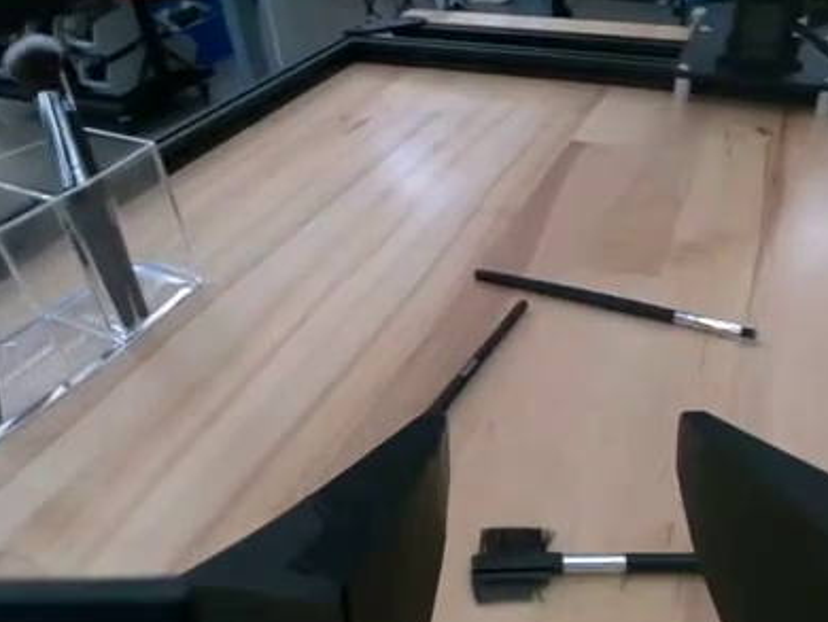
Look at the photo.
How far apart are the jaw tips and the silver ferrule at [578, 563]? Answer in millimeters. Return JSON. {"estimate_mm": 130}
by how far is the makeup brush at [37, 54] above or below the gripper axis in the wrist cam image
Answer in millimeters. Return JSON. Use signs: + is down. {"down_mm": -67}
Is the thin brush at [474, 364] located at the right of the gripper, in this picture? Return JSON. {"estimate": false}
Checking alignment with the makeup brush at [37, 54]: does the arm go left or right? Return JSON. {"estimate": "left"}
How far in the gripper's pointing direction does the makeup brush at [37, 54] lie beyond the fingertips? Answer in millimeters. Return JSON. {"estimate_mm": 236}
What's the approach distance from the fingertips to the thin brush at [474, 364]? Answer in millimeters. Return JSON. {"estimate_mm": 183}
